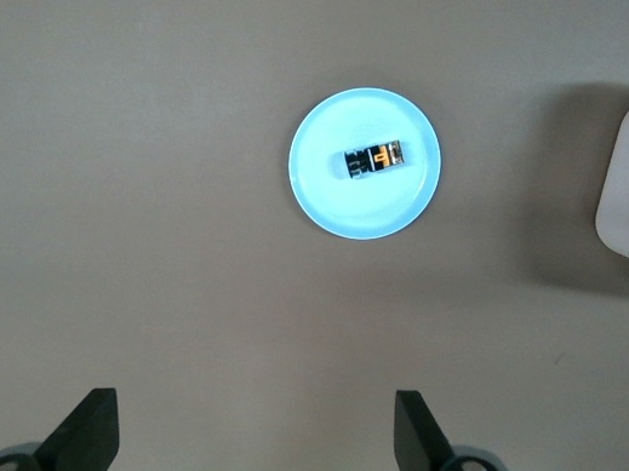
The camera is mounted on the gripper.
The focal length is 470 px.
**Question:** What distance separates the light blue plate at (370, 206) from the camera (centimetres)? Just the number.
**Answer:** 60.2

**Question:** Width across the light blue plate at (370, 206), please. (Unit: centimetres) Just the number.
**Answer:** 18.6

